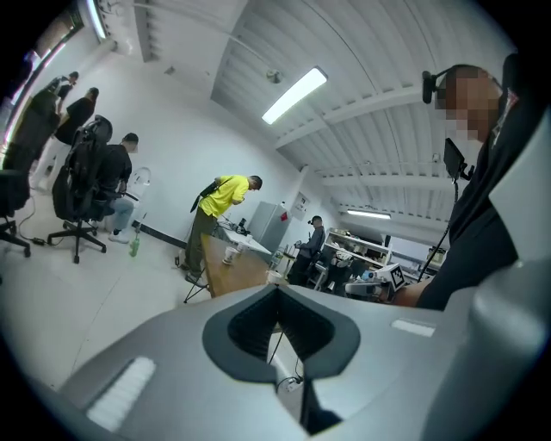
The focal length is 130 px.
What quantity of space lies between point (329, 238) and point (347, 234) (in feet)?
2.023

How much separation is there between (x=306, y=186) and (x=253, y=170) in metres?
1.306

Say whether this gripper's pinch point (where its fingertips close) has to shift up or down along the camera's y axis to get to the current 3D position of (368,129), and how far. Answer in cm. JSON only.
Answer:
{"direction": "up", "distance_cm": 129.6}

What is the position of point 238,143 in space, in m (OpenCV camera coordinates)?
(-0.704, -1.428, 2.250)

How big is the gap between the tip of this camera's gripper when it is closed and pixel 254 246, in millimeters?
1483

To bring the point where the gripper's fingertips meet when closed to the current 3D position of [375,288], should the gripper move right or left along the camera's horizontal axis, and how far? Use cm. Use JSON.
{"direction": "right", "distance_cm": 24.9}

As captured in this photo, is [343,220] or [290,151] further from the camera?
[343,220]

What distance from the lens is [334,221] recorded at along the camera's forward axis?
428.3 cm

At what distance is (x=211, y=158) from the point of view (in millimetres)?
2055

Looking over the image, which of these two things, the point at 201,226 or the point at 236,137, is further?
the point at 236,137

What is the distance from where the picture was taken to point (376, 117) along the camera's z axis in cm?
114.3

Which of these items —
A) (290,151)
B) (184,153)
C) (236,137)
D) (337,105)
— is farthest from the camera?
(290,151)

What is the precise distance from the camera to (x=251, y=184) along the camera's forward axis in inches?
66.55

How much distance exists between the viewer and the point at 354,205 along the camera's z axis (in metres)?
3.773

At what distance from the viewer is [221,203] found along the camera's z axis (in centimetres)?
150.2

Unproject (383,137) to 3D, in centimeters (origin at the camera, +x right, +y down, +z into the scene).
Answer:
(154.7, -114.0, 134.0)

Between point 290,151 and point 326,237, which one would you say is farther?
point 326,237

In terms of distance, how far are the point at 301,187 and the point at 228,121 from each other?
2.084 meters

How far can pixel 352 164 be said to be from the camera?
215.3cm

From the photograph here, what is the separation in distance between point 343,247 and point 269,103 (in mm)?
4385

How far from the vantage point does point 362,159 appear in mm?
1991

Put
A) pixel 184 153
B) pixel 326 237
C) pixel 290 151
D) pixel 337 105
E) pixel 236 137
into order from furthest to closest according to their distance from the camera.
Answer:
pixel 326 237 > pixel 290 151 > pixel 236 137 > pixel 184 153 > pixel 337 105

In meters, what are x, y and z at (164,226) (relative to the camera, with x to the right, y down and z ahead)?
(-1.861, 0.162, 1.812)

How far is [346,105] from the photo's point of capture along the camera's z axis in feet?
3.989

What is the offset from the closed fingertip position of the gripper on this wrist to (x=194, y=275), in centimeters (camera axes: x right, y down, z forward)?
(-100.7, 66.5, 127.1)

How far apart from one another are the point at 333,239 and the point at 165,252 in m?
4.338

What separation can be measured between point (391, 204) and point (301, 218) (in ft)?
7.788
